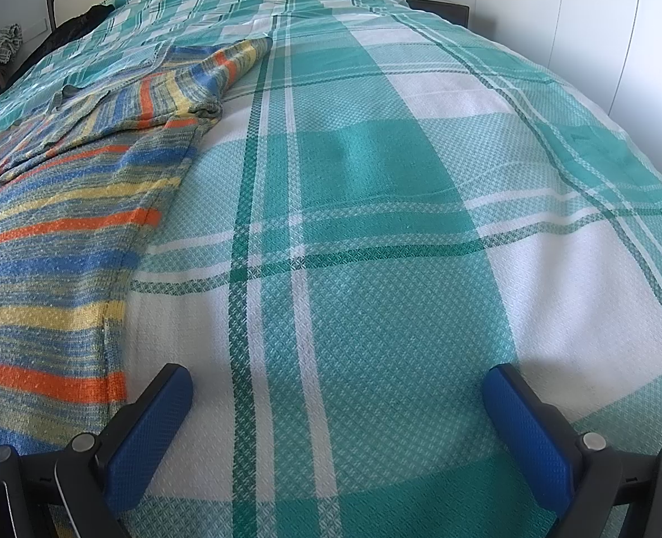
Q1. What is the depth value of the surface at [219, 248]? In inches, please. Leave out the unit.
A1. 4.9

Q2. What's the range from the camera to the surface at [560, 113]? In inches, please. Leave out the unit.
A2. 7.7

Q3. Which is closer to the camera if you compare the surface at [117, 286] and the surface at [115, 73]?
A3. surface at [117, 286]

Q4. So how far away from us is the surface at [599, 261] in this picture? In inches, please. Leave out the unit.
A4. 4.4

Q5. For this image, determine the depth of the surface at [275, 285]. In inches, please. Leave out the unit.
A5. 4.4

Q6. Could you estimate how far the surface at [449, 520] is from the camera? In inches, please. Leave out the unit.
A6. 2.6

